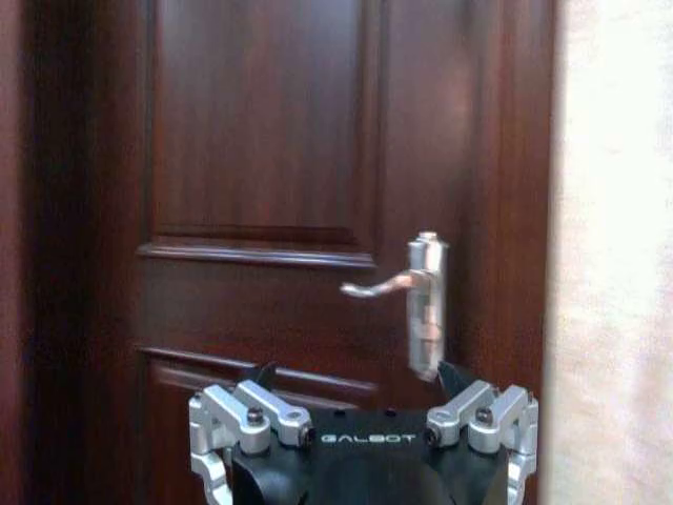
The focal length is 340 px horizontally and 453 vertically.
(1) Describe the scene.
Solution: A dark reddish-brown paneled door with a silver lever fills most of the view, beside a pale wall on the right. A black and silver gripper marked GALBOT is at the bottom of the image.
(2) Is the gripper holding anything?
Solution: No, the gripper isn't holding anything.
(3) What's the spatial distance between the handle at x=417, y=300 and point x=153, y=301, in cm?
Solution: 48.3 cm
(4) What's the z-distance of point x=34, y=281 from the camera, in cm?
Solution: 58.0 cm
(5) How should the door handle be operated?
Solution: Grip the lever and press down.
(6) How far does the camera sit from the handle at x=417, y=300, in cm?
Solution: 48.0 cm
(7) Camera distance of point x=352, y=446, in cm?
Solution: 12.7 cm
